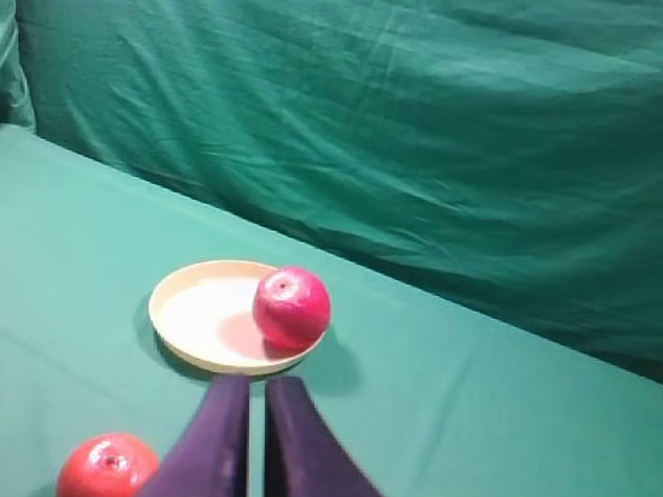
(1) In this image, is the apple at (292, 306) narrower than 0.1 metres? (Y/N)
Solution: Y
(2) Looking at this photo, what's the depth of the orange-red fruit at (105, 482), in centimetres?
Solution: Looks like 48.4 centimetres.
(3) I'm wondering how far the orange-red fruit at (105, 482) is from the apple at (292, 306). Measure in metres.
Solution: Looks like 0.247 metres.
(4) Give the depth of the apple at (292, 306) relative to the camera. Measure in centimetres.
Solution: Roughly 66.1 centimetres from the viewpoint.
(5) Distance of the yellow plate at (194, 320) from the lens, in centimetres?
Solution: It's roughly 72.9 centimetres from the lens.
